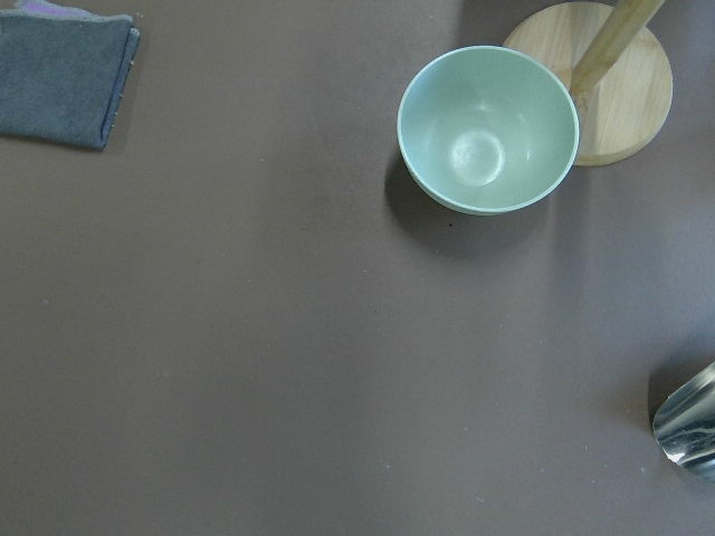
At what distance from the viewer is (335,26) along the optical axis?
46.9 centimetres

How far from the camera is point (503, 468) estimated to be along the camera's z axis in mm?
389

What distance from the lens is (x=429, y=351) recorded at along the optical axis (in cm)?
40.8

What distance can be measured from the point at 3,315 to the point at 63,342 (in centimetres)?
5.7

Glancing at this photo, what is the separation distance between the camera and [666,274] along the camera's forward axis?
0.416m

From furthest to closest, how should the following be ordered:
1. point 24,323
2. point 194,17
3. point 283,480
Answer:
point 194,17 > point 24,323 > point 283,480

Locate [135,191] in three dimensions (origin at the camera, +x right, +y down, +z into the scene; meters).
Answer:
(-0.190, -0.064, 0.441)

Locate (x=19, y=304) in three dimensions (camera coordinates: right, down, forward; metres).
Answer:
(-0.279, 0.031, 0.423)

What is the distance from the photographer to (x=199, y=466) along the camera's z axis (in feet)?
1.293

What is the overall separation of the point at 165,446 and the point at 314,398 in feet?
0.392

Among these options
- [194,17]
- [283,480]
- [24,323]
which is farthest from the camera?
[194,17]

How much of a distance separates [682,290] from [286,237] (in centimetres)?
32.2

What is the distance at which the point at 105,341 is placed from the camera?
1.361 ft

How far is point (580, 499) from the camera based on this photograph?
384 mm

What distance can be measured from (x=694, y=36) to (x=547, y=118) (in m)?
0.185

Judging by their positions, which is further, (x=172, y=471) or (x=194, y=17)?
(x=194, y=17)

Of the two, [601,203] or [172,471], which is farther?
[601,203]

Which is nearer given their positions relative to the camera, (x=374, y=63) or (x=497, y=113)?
(x=497, y=113)

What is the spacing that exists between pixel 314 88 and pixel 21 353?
0.327 metres

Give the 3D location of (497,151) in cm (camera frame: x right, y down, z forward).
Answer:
(11.5, -9.6, 42.9)

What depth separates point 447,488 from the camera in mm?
387

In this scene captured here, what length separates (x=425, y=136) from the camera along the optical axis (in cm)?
42.0

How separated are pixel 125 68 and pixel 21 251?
0.599ft
